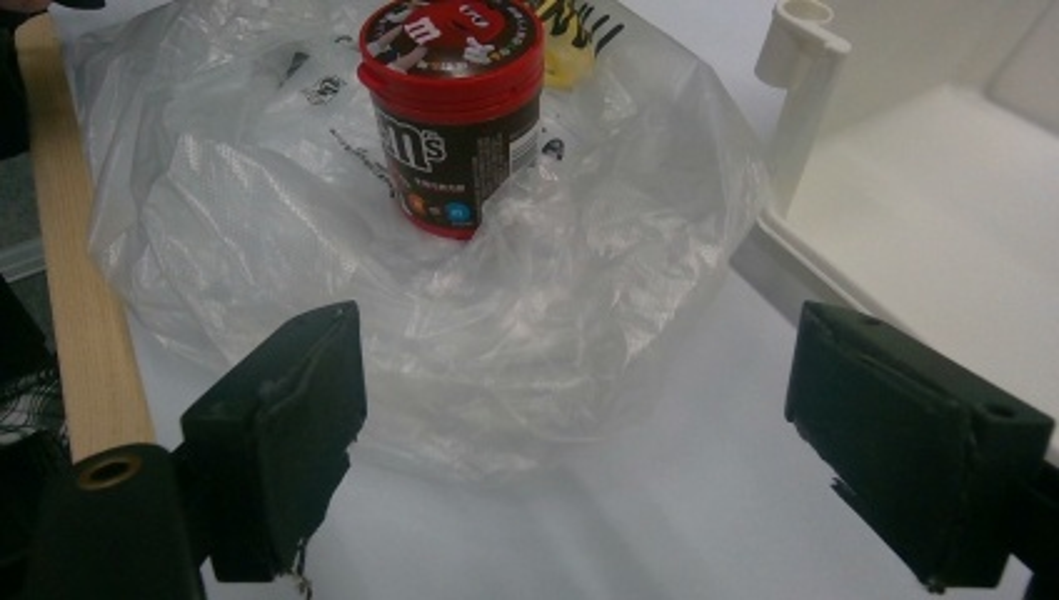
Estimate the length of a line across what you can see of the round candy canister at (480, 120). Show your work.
Actual size ≈ 5.6 cm
Edge pixels: (378, 120), (535, 120)
Apparent size = 535 − 378 = 157 px
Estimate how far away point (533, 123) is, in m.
0.198
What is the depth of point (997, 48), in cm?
27.4
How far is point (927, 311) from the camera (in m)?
0.208
